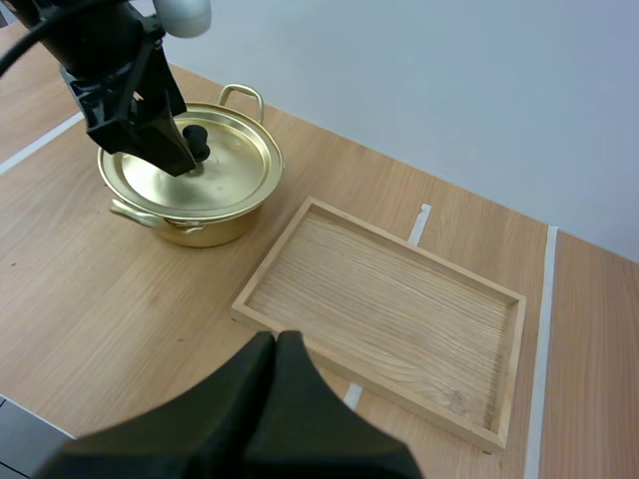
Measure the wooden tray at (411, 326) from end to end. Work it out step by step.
True size ~ 25.7 cm
Endpoints: (270, 251), (514, 379)
Size in the image = sqrt((514 - 270)**2 + (379 - 251)**2) = 276 px
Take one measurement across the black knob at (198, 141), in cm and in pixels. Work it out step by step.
True size ~ 3.2 cm
Endpoints: (191, 125), (206, 158)
Size in the image = sqrt((206 - 191)**2 + (158 - 125)**2) = 36 px
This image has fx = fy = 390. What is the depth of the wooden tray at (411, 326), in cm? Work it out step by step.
Depth = focal length * true size / size in the image = 390 * 25.7 / 276 = 36.3 cm
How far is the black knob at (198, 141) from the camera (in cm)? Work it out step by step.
Depth = focal length * true size / size in the image = 390 * 3.2 / 36 = 34.7 cm
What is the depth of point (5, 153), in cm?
43.4
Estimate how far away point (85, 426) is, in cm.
29.7
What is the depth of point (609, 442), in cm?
35.2
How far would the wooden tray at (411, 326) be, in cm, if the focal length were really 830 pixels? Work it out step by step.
Depth = focal length * true size / size in the image = 830 * 25.7 / 276 = 77.3 cm
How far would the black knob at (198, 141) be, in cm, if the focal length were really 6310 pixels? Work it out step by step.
Depth = focal length * true size / size in the image = 6310 * 3.2 / 36 = 560.9 cm
